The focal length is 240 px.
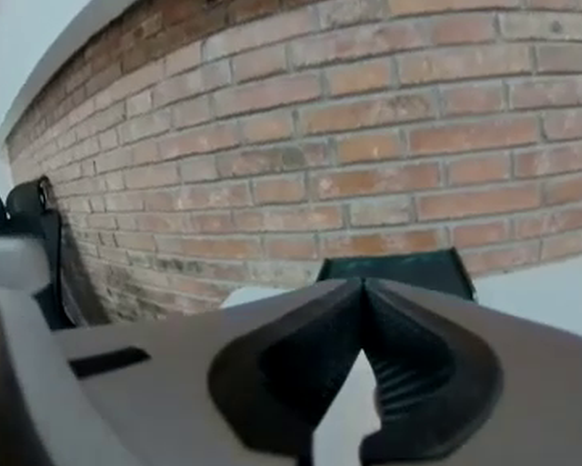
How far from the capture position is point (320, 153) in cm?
40.8

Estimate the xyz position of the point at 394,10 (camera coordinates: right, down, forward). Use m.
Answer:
(0.144, -0.345, 0.252)

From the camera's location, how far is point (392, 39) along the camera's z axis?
0.905 feet

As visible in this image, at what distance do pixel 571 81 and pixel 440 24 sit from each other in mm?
260

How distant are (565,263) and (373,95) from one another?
513 millimetres

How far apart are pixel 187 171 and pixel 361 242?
16.07 inches

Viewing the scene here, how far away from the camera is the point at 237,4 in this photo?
1.136 feet

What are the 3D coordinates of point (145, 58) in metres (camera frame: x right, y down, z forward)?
(-0.384, -0.382, 0.484)

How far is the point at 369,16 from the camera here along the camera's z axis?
273 mm

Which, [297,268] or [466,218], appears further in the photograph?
[297,268]

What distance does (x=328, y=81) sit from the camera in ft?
1.144

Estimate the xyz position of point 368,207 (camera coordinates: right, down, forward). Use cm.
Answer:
(13.4, -4.2, 41.5)

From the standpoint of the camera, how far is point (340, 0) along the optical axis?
0.277 meters

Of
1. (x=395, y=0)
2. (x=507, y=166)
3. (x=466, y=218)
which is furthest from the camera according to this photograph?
(x=466, y=218)

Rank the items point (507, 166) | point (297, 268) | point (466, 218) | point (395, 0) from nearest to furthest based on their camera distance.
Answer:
point (395, 0) < point (507, 166) < point (466, 218) < point (297, 268)

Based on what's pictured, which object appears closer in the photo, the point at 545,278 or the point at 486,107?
the point at 486,107

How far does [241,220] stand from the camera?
538 millimetres

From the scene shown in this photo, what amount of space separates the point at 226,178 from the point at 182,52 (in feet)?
0.958

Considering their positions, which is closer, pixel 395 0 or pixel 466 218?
pixel 395 0

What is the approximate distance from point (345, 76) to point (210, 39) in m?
0.299

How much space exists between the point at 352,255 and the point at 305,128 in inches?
10.03

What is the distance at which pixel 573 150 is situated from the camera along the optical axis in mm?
222

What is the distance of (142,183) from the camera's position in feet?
2.079
